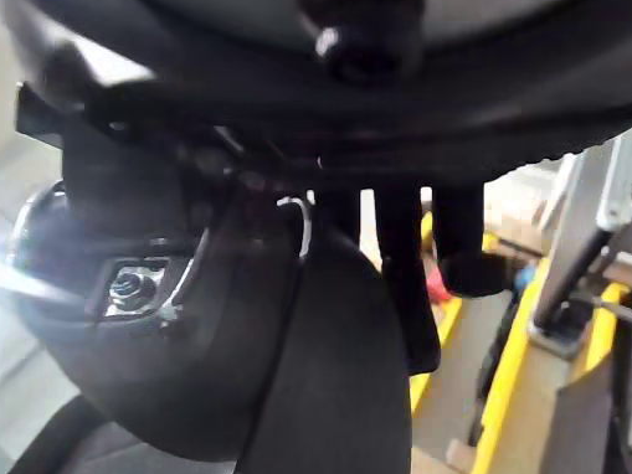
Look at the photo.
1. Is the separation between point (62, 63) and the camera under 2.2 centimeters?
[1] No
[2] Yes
1
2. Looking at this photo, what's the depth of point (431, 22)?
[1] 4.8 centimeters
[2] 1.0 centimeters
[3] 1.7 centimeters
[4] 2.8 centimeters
1
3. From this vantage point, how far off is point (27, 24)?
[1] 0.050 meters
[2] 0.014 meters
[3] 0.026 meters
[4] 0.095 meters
1
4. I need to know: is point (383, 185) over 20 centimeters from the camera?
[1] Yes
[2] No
2
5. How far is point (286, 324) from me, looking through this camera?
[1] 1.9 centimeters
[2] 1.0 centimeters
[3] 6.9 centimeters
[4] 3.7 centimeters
3
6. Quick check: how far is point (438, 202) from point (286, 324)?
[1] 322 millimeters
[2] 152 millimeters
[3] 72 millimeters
3
